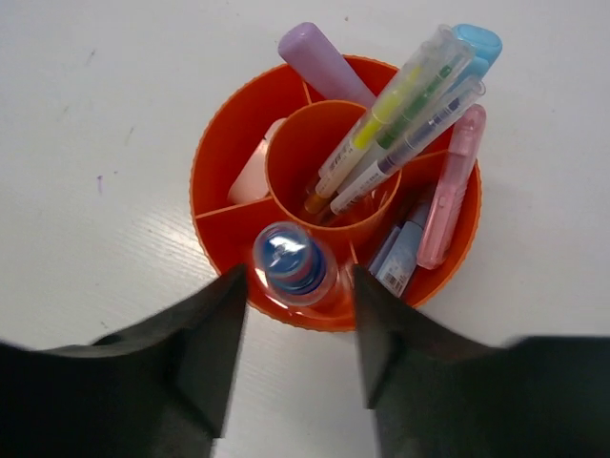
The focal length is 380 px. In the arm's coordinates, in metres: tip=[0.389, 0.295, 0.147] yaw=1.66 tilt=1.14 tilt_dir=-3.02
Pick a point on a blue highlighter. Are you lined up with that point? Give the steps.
Blue highlighter: pixel (486, 43)
Where the gripper would land, going straight down: (298, 274)
Error right in the image ≈ 0.076 m
Error up in the image ≈ 0.087 m
Image right, in the arm's axes = (cos(yaw), sin(yaw)) = (cos(1.66), sin(1.66)) = (-0.089, 0.996)
Image up, in the arm's axes = (-sin(yaw), cos(yaw)) = (-0.996, -0.089)
Move = error right × image right + error up × image up = 0.076 × (-0.089, 0.996) + 0.087 × (-0.996, -0.089) = (-0.093, 0.068) m
Target = tip + move = (0.389, 0.295) + (-0.093, 0.068) = (0.296, 0.363) m
Length of the move = √((-0.093)² + 0.068²) = 0.115 m
Lined up (within 0.02 m)? 0.115 ≥ 0.02, so no
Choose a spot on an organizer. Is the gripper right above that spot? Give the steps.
Organizer: pixel (316, 123)
Where the gripper would land, going straight down: (298, 274)
Error right in the image ≈ 0.007 m
Error up in the image ≈ 0.074 m
Image right, in the arm's axes = (cos(yaw), sin(yaw)) = (cos(1.66), sin(1.66)) = (-0.089, 0.996)
Image up, in the arm's axes = (-sin(yaw), cos(yaw)) = (-0.996, -0.089)
Move = error right × image right + error up × image up = 0.007 × (-0.089, 0.996) + 0.074 × (-0.996, -0.089) = (-0.074, 0.000) m
Target = tip + move = (0.389, 0.295) + (-0.074, 0.000) = (0.315, 0.295) m
Length of the move = √((-0.074)² + 0.000²) = 0.074 m
Lined up (within 0.02 m)? 0.074 ≥ 0.02, so no
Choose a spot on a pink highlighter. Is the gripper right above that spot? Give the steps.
Pink highlighter: pixel (469, 129)
Where the gripper would land, going straight down: (298, 274)
Error right in the image ≈ 0.077 m
Error up in the image ≈ 0.067 m
Image right, in the arm's axes = (cos(yaw), sin(yaw)) = (cos(1.66), sin(1.66)) = (-0.089, 0.996)
Image up, in the arm's axes = (-sin(yaw), cos(yaw)) = (-0.996, -0.089)
Move = error right × image right + error up × image up = 0.077 × (-0.089, 0.996) + 0.067 × (-0.996, -0.089) = (-0.074, 0.071) m
Target = tip + move = (0.389, 0.295) + (-0.074, 0.071) = (0.315, 0.366) m
Length of the move = √((-0.074)² + 0.071²) = 0.103 m
Lined up (within 0.02 m)? 0.103 ≥ 0.02, so no
